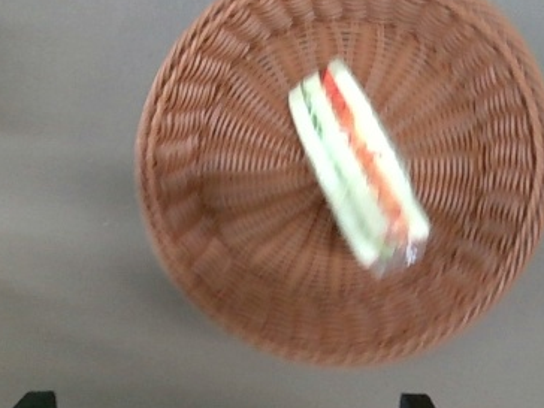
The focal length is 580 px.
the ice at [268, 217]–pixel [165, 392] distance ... no ice in this image
basket (x, y) ... [227, 253]
the sandwich depth estimate ... 14.4 inches
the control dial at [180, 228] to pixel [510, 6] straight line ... not in the image
